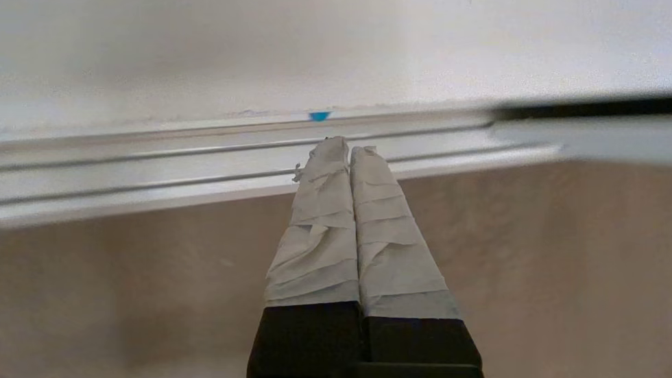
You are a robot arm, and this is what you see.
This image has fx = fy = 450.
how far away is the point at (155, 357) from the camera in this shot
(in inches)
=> Its depth is about 25.1 in.
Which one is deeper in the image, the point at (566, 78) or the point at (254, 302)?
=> It would be the point at (254, 302).
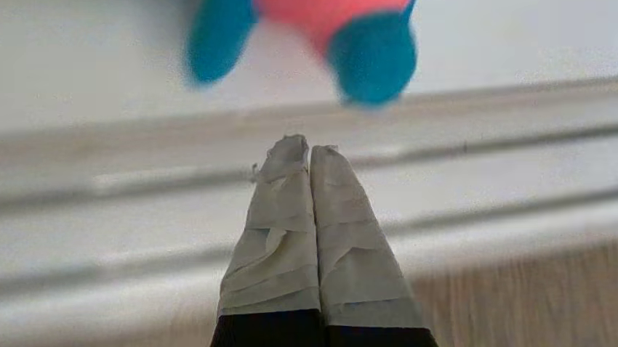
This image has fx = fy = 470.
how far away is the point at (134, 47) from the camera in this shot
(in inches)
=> Its depth is about 8.0 in.
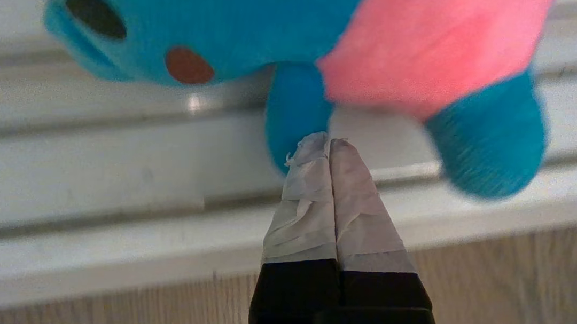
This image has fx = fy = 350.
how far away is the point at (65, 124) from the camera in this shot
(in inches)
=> Its depth is about 5.4 in.
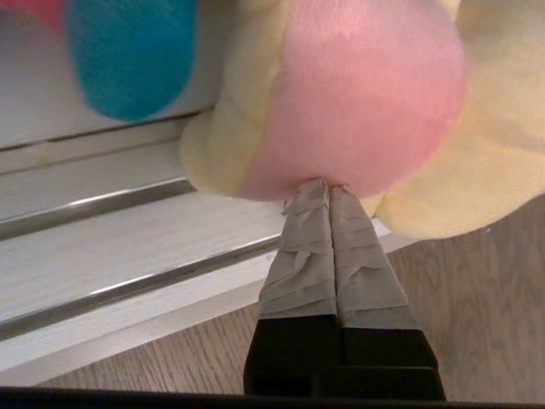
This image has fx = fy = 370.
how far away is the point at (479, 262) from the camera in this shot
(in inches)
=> Its depth is about 13.5 in.
